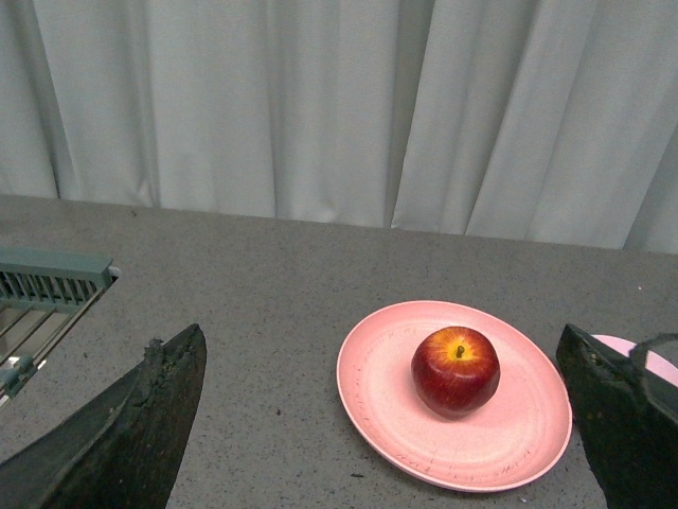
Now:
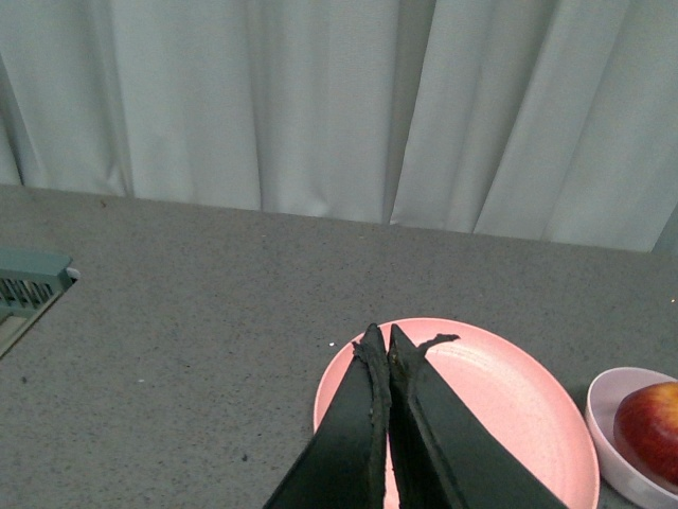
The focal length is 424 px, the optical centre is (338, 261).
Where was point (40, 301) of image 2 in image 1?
[83, 298]
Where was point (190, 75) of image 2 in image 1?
[216, 99]
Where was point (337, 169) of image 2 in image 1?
[344, 179]
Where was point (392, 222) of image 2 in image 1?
[393, 226]
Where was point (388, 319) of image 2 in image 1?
[394, 303]
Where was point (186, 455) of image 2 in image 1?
[230, 411]
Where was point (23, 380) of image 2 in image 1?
[85, 355]
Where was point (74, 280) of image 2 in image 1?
[115, 278]
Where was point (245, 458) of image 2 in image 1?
[278, 413]
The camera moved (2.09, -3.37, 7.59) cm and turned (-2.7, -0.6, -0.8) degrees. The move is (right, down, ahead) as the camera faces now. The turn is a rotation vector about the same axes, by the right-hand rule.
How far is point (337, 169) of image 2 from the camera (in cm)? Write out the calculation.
In image 1: (344, 179)
Lens distortion: small
Corrected for the turn = (344, 179) rotated by (2.7, 0.6, 0.8) degrees = (350, 158)
Parallax in x = 350 - 337 = 13 px
Pixels from centre = 350 - 338 = 12 px
Depth = (focal length * move right - pixels from centre * move ahead) / parallax = (424 * 2.09 - 12 * 7.59) / 13 = (886.16 - 91.08) / 13 = 795.08 / 13 = 61.2 cm
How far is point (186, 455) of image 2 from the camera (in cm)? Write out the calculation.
In image 1: (230, 411)
Lens distortion: small
Corrected for the turn = (230, 411) rotated by (2.7, 0.6, 0.8) degrees = (234, 387)
Parallax in y = 387 - 455 = -68 px
Pixels from centre = 387 - 261 = 126 px
Depth = (focal length * move down - pixels from centre * move ahead) / parallax = (424 * (-3.37) - 126 * 7.59) / (-68) = (-1428.88 - 956.34) / (-68) = -2385.22 / (-68) = 35.1 cm
